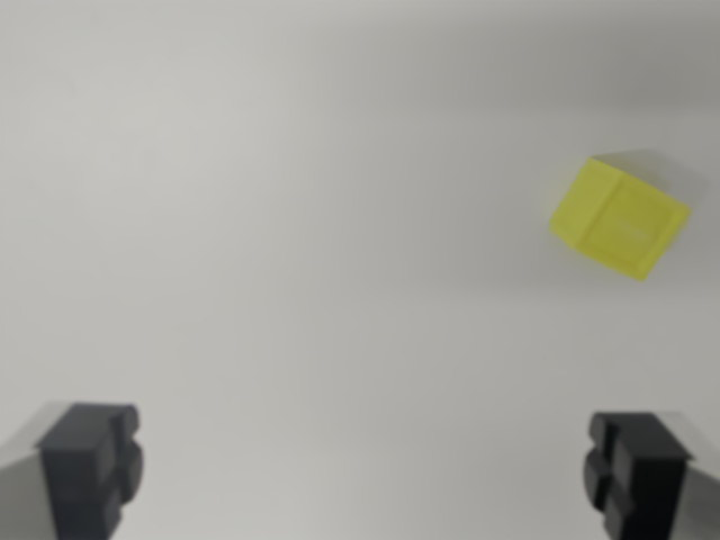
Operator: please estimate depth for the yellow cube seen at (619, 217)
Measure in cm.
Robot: 35 centimetres.
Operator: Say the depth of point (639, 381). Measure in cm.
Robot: It's roughly 45 centimetres from the lens.
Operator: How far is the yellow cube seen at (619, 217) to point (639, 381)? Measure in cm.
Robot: About 17 centimetres, straight-line.
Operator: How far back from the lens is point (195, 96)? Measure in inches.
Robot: About 15 inches.
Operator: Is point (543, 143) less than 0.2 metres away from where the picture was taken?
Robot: no
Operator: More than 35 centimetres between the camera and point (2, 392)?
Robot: yes
